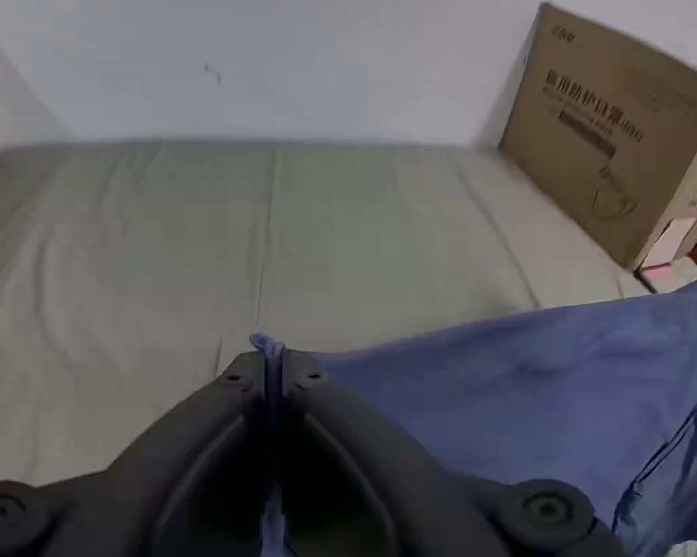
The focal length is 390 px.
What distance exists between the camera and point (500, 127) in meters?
1.151

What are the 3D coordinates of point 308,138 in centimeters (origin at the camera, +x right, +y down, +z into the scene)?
(-9.8, -36.0, 94.8)

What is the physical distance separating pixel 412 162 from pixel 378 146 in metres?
0.105

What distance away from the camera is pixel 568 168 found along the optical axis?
0.967 m

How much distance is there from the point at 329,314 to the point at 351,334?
4.4cm

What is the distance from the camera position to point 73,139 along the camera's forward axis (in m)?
0.719

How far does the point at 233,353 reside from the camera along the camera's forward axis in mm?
474

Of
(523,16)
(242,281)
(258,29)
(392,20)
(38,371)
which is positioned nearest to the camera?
(38,371)

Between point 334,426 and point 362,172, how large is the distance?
83.0cm

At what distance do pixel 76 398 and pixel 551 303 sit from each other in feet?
2.481

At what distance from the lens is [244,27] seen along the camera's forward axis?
2.267 feet

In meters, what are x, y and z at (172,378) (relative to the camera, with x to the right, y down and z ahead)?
(-0.202, 0.127, 0.425)

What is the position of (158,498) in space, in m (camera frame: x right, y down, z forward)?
(-0.029, 0.039, 0.055)

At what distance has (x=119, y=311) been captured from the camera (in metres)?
0.462

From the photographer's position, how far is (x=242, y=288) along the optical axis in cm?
55.1

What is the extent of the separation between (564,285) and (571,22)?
731 mm

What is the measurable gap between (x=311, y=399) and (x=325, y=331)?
0.446 metres

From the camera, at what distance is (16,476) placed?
0.908 feet

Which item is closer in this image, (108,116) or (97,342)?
(97,342)

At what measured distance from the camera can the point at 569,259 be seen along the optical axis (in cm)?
80.2

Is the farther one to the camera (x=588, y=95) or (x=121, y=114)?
(x=588, y=95)

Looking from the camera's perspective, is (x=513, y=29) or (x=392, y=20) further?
(x=513, y=29)

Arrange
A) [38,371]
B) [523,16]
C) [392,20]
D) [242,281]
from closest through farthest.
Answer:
[38,371] < [242,281] < [392,20] < [523,16]
